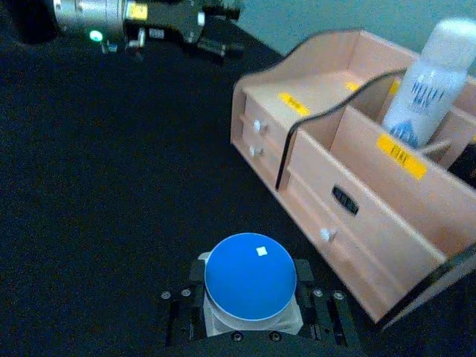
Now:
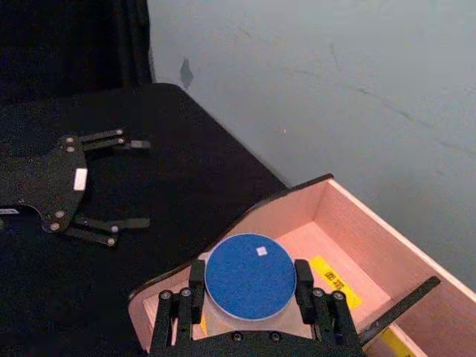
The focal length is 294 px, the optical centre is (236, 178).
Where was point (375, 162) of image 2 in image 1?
[394, 38]
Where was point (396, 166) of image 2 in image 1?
[409, 36]
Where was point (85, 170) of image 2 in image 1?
[203, 15]
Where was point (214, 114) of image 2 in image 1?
[262, 38]
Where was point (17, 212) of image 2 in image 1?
[163, 36]
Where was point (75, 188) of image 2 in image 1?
[199, 22]
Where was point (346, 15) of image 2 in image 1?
out of view
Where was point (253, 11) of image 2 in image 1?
out of view
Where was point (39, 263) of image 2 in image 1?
[151, 104]
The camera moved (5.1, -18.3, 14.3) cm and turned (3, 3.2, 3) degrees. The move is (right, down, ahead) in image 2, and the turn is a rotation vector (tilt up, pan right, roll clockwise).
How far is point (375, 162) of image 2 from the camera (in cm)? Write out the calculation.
Same point in image 1: (394, 38)
Lens distortion: small
Without the rotation = (394, 38) rotated by (-3, -3.2, -3) degrees = (363, 53)
Shift in y = 53 − 162 = -109 px
Pixels from centre = 53 − 178 = -125 px
Depth = (focal length × move down − pixels from centre × move ahead) ÷ shift = (294 × (-18.3) − (-125) × 14.3) ÷ (-109) = (-5380.2 − (-1787.5)) ÷ (-109) = -3592.7 ÷ (-109) = 33.0 cm
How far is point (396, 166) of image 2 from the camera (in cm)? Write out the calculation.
Same point in image 1: (409, 36)
Lens distortion: small
Without the rotation = (409, 36) rotated by (-3, -3.2, -3) degrees = (377, 50)
Shift in y = 50 − 166 = -116 px
Pixels from centre = 50 − 178 = -128 px
Depth = (focal length × move down − pixels from centre × move ahead) ÷ shift = (294 × (-18.3) − (-128) × 14.3) ÷ (-116) = (-5380.2 − (-1830.4)) ÷ (-116) = -3549.8 ÷ (-116) = 30.6 cm
